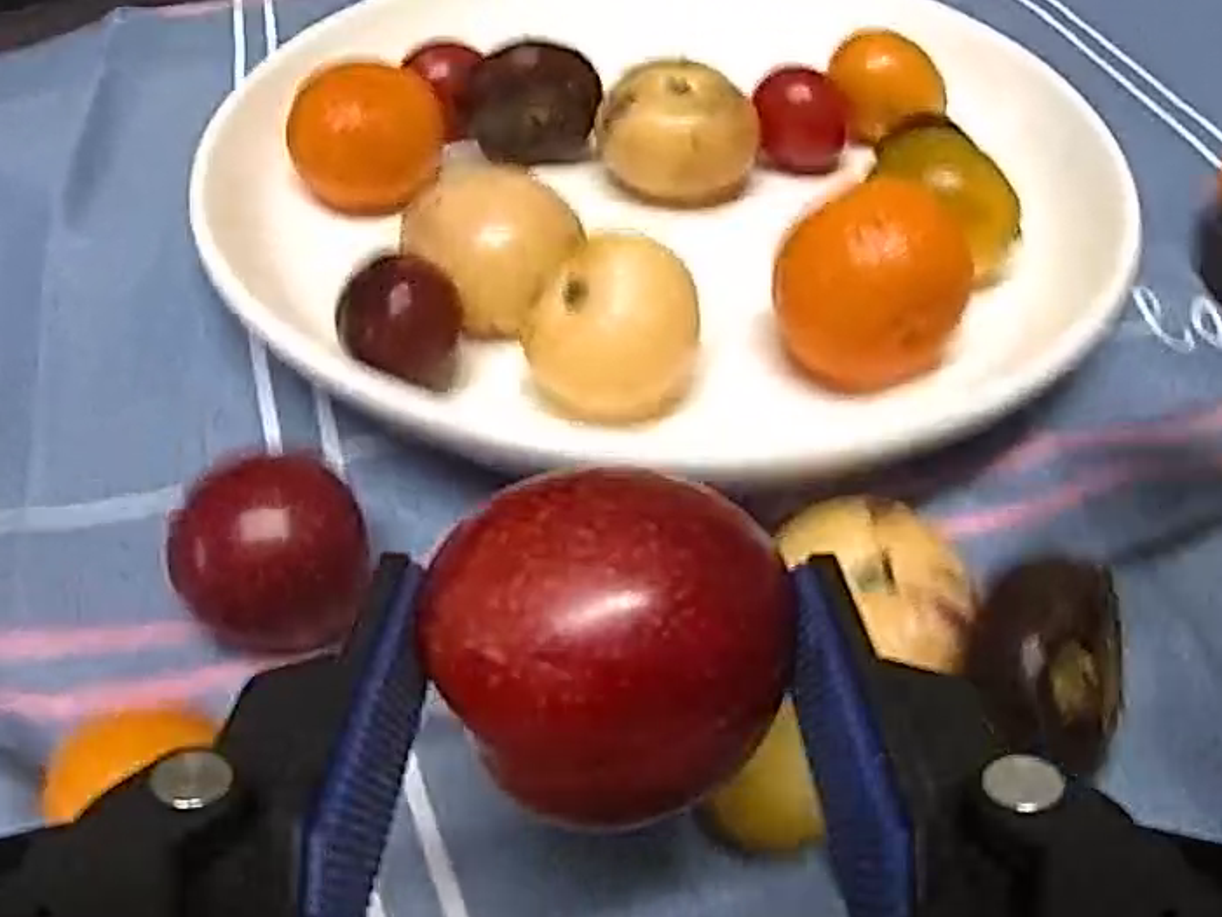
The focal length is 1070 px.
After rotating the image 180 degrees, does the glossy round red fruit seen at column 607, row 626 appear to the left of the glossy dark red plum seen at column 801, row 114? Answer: no
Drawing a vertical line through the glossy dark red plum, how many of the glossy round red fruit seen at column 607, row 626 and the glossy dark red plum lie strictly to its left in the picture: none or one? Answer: one
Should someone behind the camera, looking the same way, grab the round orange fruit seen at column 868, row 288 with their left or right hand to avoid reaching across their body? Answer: right
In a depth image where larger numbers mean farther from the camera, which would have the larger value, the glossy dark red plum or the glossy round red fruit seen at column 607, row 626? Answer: the glossy dark red plum
